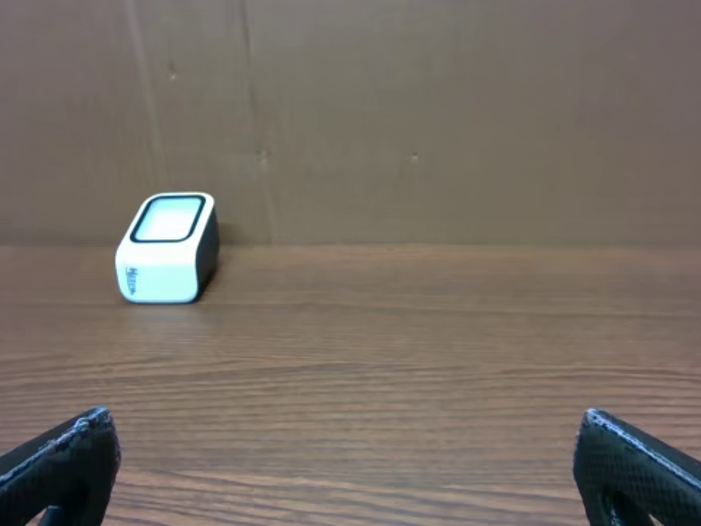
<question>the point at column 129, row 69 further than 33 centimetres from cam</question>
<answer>Yes.</answer>
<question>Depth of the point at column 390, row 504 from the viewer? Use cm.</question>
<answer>Roughly 28.6 centimetres.</answer>
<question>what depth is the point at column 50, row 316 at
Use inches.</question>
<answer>19.7 inches.</answer>
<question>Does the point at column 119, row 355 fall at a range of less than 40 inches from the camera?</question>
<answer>Yes.</answer>
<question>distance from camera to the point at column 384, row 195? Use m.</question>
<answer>About 0.610 metres.</answer>
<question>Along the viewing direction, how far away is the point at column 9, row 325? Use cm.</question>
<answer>About 48.7 centimetres from the camera.</answer>
